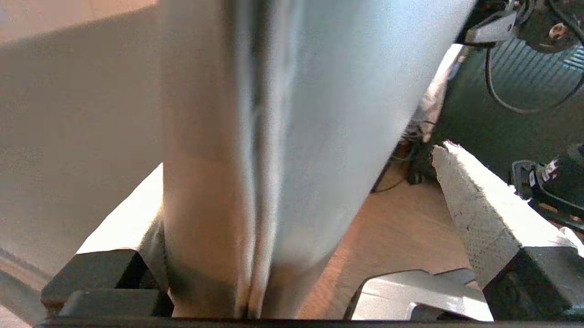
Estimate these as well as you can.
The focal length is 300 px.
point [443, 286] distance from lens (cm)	55.7
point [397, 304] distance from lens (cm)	51.3
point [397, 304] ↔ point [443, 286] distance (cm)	11.3
